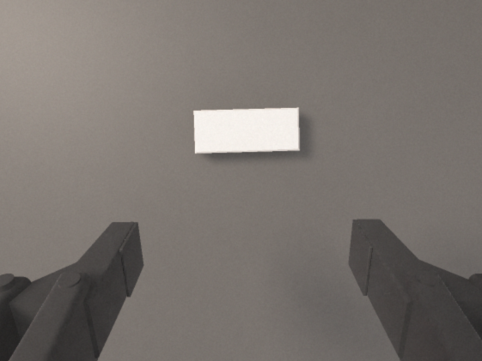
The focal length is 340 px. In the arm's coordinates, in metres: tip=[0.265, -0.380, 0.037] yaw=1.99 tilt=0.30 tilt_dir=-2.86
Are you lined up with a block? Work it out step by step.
Block: pixel (247, 130)
Spot straight below the gripper: (236, 192)
Offset right in the image ≈ 0.006 m
Offset up in the image ≈ 0.039 m
Image right, in the arm's axes = (cos(yaw), sin(yaw)) = (cos(1.99), sin(1.99)) = (-0.407, 0.913)
Image up, in the arm's axes = (-sin(yaw), cos(yaw)) = (-0.913, -0.407)
Move = offset right · image right + offset up · image up = 0.006 · (-0.407, 0.913) + 0.039 · (-0.913, -0.407) = (-0.038, -0.010) m
New position = tip + move = (0.265, -0.380) + (-0.038, -0.010) = (0.227, -0.390) m
Distance to move = √((-0.038)² + (-0.010)²) = 0.039 m
Lined up (within 0.02 m)? 0.039 ≥ 0.02, so no
